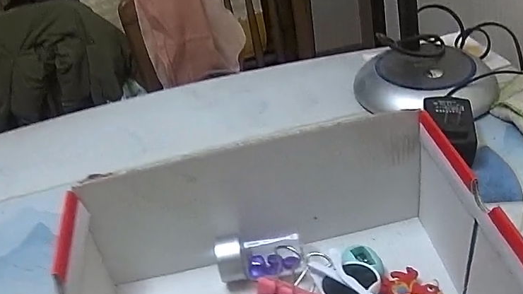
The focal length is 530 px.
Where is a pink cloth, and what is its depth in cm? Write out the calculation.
Location: (193, 39)
Endpoints: (142, 34), (230, 12)
Span in pixels = sqrt((230 - 142)**2 + (34 - 12)**2) = 91 px
True span ~ 21.6 cm
Depth = focal length * true span / span in pixels = 530 * 21.6 / 91 = 125.8 cm
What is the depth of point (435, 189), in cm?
37.1
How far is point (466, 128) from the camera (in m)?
0.453
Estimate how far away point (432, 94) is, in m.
0.529
